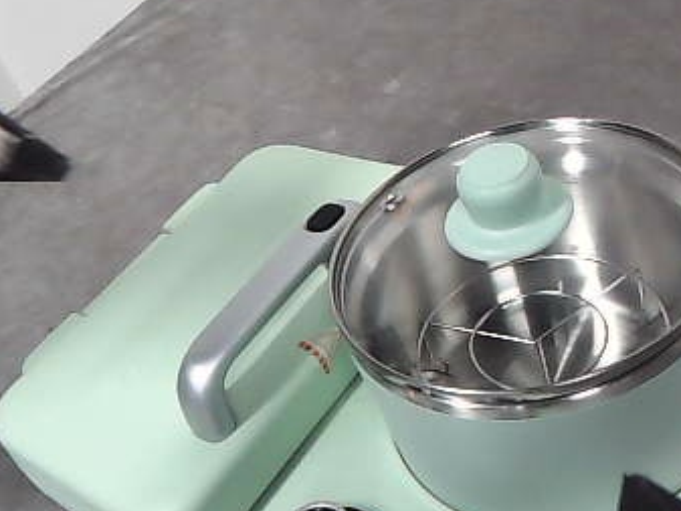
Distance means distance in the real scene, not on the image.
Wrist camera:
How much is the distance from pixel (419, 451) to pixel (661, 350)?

10.8 centimeters.

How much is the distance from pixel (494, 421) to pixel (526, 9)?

53.5 centimeters.

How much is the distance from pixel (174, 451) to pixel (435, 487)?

12.2 centimeters.

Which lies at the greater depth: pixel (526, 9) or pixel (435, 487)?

Pixel (526, 9).

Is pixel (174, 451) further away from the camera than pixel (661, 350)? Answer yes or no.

Yes.

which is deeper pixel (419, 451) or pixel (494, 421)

Pixel (419, 451).

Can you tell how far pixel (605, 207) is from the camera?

39.1 centimeters.

